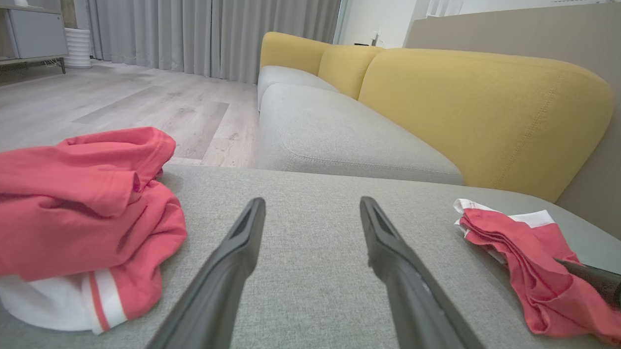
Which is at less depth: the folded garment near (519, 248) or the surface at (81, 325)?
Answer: The surface at (81, 325).
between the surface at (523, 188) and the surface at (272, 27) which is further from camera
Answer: The surface at (272, 27).
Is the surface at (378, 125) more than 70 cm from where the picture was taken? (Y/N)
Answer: Y.
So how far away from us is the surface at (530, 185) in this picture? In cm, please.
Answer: 66.7 cm.
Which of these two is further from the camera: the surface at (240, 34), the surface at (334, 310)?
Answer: The surface at (240, 34).
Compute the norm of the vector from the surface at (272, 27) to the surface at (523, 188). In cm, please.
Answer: 330.3 cm.
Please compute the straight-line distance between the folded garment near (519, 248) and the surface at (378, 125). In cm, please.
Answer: 67.3 cm.
